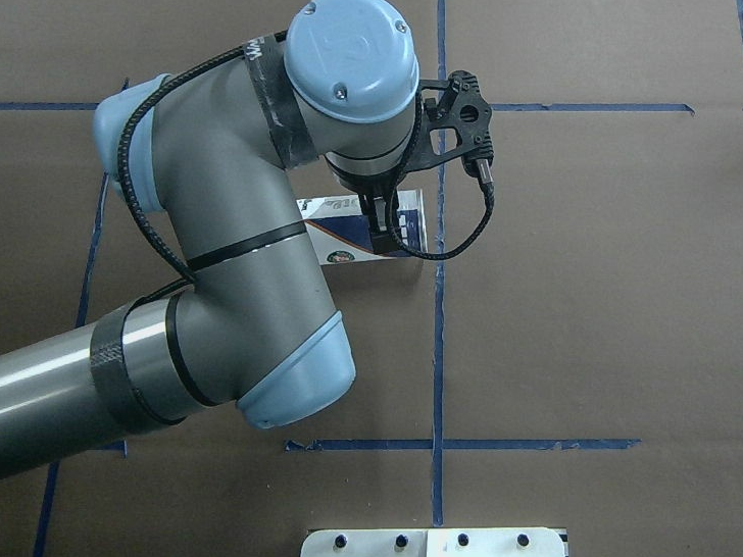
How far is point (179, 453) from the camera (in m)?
0.750
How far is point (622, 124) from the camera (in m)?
0.892
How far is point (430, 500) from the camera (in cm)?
73.7
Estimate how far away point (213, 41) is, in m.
0.931
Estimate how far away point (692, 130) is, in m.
0.892
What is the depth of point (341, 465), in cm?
74.5
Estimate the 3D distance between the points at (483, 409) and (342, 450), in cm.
15.5
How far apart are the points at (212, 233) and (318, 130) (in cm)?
8.6
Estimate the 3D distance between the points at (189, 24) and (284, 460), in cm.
56.0
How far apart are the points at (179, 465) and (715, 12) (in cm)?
84.7
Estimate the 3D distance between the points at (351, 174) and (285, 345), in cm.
17.6
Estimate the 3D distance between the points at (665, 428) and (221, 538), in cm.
47.2
